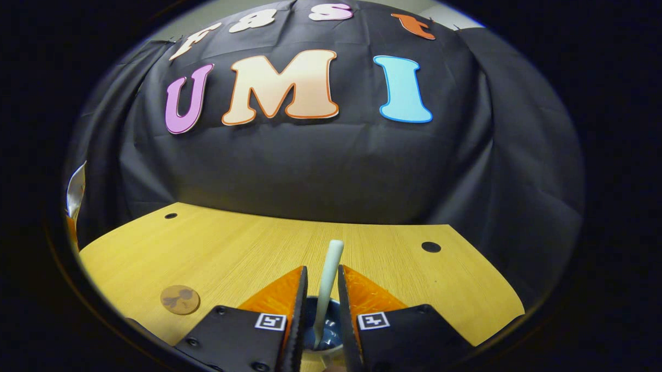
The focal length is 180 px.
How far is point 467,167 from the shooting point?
1.576ft

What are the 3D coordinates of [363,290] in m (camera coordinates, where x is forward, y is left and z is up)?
(0.097, -0.023, -0.080)

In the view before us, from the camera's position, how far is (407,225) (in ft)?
1.751

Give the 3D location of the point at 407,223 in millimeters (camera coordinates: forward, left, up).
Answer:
(532, -258, -141)

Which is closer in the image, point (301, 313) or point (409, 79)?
point (301, 313)

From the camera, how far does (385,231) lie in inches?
18.62

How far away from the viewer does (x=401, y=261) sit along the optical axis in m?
0.325

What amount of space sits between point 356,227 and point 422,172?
0.275m

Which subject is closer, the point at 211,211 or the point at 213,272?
the point at 213,272

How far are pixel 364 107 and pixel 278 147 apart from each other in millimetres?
274

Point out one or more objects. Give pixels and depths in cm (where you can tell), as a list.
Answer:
- toothbrush (326,286): 11.9 cm
- coaster (179,299)
- cup (320,332)

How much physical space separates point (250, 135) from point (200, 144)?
21.0cm

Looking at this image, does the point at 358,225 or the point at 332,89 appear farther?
the point at 358,225

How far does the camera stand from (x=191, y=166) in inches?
18.86

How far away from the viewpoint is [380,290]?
0.313 feet

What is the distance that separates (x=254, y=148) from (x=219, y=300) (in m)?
0.450

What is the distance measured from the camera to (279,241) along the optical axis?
396 millimetres

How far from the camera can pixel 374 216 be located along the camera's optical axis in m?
0.524
